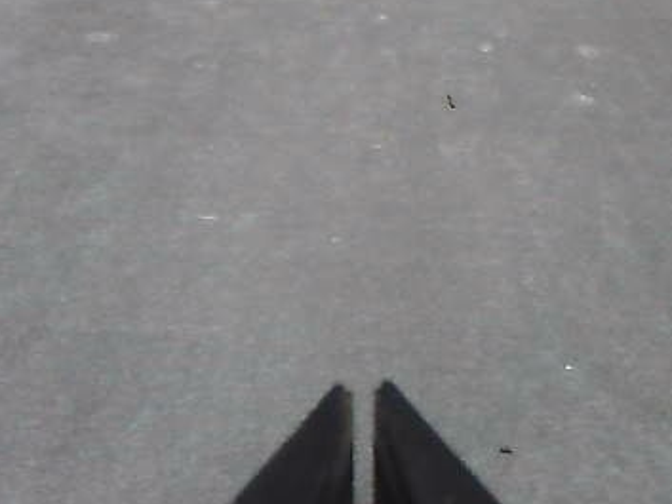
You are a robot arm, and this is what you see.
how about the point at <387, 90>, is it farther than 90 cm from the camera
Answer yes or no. No
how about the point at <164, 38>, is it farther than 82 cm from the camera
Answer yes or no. No
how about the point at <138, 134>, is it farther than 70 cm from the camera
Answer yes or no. No
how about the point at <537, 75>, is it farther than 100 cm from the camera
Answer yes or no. No
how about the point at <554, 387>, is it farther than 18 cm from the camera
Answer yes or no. Yes
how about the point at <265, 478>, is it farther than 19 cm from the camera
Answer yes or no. No
